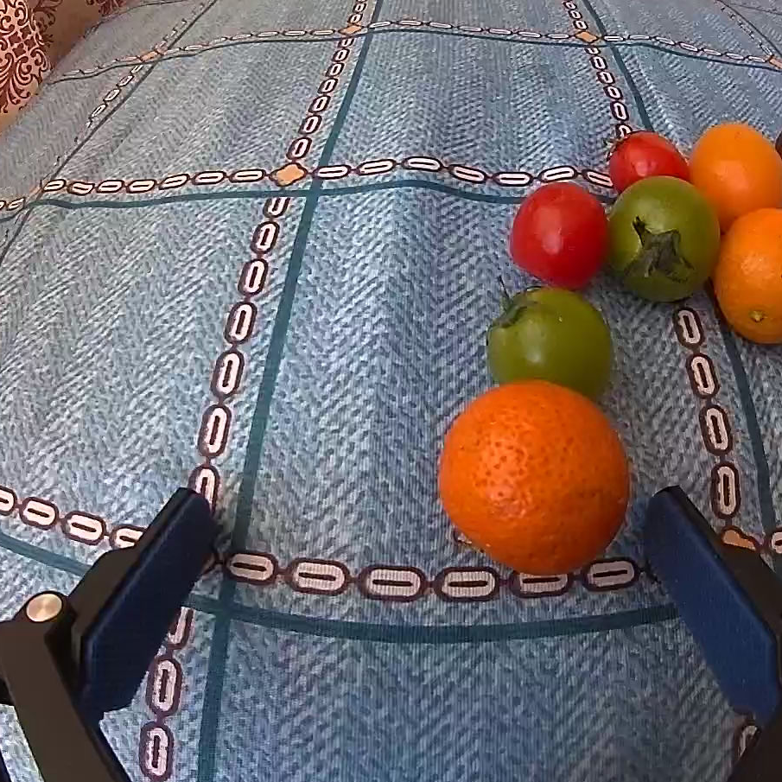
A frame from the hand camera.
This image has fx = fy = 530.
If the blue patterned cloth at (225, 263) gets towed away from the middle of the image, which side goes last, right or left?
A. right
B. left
A.
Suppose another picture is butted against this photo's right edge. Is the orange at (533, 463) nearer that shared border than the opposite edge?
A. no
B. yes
B.
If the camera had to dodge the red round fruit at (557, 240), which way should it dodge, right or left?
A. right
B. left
B.
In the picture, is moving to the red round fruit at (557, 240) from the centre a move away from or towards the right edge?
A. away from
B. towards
B.
